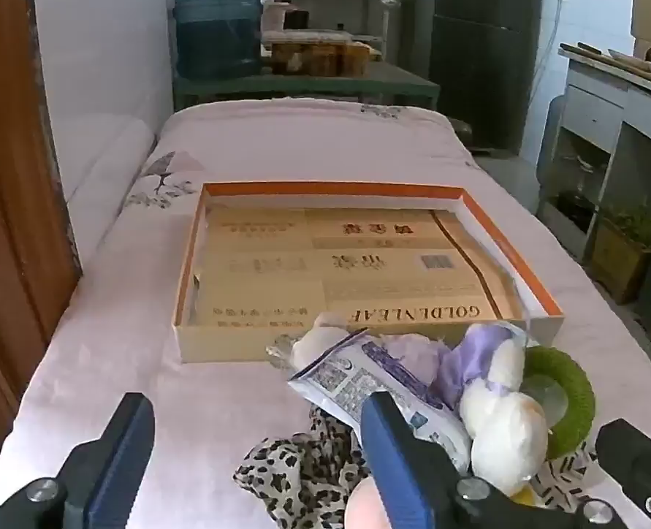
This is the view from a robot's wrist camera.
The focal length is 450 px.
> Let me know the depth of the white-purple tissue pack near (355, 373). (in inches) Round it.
9 inches
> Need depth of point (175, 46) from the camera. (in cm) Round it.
119 centimeters
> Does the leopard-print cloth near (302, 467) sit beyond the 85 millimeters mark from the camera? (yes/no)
Yes
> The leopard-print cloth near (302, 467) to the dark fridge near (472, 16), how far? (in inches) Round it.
97 inches
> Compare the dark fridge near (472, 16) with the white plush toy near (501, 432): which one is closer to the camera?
The white plush toy
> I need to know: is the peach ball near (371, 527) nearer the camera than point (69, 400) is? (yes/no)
Yes
